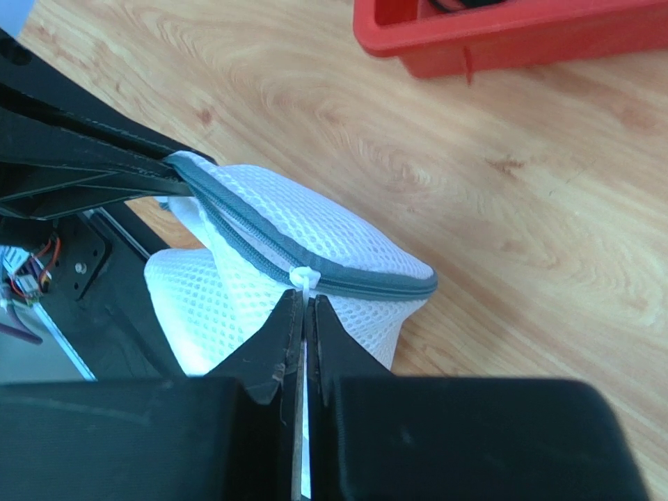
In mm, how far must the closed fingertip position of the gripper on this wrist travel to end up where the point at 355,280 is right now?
29

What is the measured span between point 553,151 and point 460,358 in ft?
0.474

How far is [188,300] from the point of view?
0.598 feet

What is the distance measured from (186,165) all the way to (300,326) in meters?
0.096

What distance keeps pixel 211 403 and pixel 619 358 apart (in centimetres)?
29.1

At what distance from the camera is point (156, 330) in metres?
0.394

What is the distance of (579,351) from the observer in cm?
27.2

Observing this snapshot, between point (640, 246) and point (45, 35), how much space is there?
0.640 meters

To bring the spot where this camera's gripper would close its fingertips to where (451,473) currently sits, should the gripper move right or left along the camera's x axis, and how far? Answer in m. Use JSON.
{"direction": "right", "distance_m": 0.017}

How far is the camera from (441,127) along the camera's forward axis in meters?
0.320

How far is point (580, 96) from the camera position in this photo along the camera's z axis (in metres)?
0.288

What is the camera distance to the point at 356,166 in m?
0.341

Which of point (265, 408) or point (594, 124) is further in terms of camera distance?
point (594, 124)

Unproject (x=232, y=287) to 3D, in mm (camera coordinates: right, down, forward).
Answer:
(-39, 14, 171)

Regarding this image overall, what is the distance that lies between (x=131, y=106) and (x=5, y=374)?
12.81 inches

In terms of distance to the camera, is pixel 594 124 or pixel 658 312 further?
pixel 594 124

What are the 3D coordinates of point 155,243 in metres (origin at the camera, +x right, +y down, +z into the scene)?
(-0.168, -0.006, 0.411)

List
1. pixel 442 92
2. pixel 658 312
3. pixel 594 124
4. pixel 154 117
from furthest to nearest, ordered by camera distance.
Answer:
pixel 154 117, pixel 442 92, pixel 594 124, pixel 658 312

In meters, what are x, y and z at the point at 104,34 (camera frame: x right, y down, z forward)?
(-0.255, -0.239, 0.478)

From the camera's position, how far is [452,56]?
289 millimetres

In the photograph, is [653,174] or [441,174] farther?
[441,174]

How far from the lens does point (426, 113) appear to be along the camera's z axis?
325 millimetres

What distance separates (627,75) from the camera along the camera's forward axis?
0.279 metres

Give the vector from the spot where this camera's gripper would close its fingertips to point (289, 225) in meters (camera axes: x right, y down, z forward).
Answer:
(-0.008, -0.026, 0.018)

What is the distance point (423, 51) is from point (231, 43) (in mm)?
218

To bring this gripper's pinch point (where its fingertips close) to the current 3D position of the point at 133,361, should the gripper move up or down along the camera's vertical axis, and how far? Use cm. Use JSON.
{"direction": "down", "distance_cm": 8.4}

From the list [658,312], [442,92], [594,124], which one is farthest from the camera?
[442,92]
